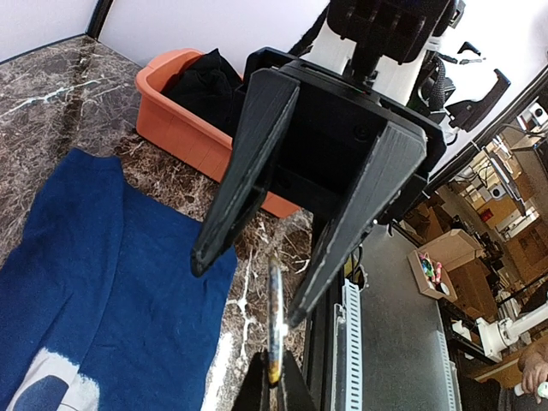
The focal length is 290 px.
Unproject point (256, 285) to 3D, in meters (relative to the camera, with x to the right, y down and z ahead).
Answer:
(-0.015, 0.114, 0.417)

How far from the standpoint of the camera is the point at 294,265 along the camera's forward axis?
492mm

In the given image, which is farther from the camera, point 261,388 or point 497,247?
point 497,247

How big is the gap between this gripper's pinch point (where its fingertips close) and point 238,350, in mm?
273

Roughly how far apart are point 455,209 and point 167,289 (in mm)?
4393

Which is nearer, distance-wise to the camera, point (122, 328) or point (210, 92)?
point (122, 328)

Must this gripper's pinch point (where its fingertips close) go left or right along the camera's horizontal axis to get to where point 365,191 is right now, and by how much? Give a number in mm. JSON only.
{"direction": "right", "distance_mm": 30}

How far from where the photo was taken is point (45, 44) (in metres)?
0.468

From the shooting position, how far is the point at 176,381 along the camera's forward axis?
257 millimetres

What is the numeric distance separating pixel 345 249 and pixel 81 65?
0.641 m

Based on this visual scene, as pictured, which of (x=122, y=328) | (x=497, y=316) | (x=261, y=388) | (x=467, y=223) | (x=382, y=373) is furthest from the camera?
(x=467, y=223)

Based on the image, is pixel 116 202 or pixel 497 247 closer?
pixel 116 202

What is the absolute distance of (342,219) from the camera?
0.298 ft

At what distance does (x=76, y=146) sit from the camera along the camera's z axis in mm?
367

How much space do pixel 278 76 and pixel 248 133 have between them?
0.099 ft

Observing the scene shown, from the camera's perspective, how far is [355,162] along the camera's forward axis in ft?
0.446

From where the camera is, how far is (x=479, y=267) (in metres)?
1.933

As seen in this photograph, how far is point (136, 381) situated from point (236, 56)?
66.7 cm

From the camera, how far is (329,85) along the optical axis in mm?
118

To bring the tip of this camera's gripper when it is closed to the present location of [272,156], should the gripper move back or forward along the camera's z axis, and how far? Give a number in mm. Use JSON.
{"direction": "forward", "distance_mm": 32}

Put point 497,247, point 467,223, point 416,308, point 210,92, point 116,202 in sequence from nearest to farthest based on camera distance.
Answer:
1. point 116,202
2. point 210,92
3. point 416,308
4. point 497,247
5. point 467,223

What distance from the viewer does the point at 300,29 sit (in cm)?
57.6

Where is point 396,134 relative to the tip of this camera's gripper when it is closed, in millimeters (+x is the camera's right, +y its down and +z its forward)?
(47, -82, 10)

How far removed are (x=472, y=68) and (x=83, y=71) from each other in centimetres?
66.4

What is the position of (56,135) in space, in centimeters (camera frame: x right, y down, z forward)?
(-31.5, -10.6, 35.3)

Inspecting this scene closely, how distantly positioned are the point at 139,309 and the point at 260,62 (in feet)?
0.902

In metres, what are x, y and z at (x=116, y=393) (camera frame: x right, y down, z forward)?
(-0.143, 0.177, 0.215)
